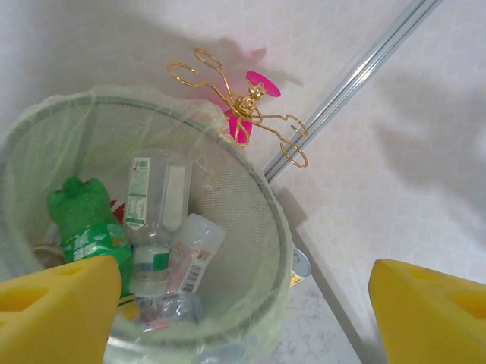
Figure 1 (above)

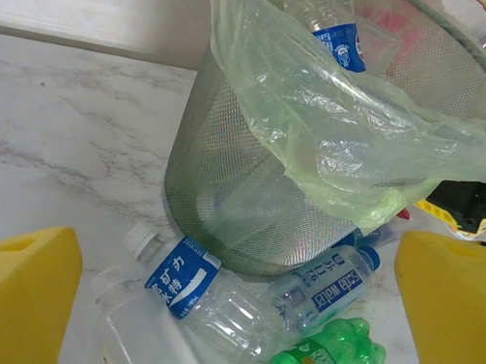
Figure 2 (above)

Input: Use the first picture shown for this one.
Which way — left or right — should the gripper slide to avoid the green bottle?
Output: right
